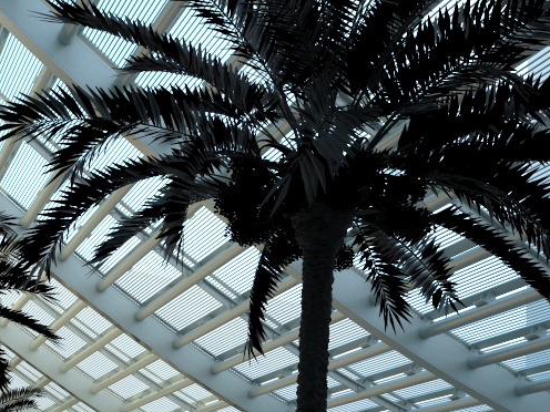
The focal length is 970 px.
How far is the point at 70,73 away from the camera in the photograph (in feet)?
44.1

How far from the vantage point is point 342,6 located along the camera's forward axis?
7536 millimetres

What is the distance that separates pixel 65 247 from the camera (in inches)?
723

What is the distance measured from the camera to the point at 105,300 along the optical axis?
1901 centimetres

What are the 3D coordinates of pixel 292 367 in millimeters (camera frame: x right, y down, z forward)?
(345, 3112, 18597)

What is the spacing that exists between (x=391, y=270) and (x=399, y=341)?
513 centimetres

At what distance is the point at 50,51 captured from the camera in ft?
44.0

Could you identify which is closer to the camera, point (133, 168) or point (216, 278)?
point (133, 168)

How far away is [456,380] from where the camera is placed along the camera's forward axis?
48.3 feet

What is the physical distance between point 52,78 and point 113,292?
551cm

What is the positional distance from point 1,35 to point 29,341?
11.2 metres

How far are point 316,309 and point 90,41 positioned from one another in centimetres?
760

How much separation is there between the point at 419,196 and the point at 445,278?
2.38 m

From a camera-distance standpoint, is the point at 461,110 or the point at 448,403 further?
the point at 448,403

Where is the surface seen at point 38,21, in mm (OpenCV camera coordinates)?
(-3205, -2458, 13469)

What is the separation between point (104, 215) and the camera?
1651 cm

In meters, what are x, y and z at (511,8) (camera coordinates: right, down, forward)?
(1.57, -1.29, 6.93)

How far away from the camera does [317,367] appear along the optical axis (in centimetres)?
730

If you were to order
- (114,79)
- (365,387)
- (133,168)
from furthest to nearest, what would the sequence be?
(365,387) → (114,79) → (133,168)

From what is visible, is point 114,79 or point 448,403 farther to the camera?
point 448,403

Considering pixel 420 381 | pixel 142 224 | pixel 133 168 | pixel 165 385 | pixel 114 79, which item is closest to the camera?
pixel 133 168

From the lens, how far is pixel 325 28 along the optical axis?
6996mm
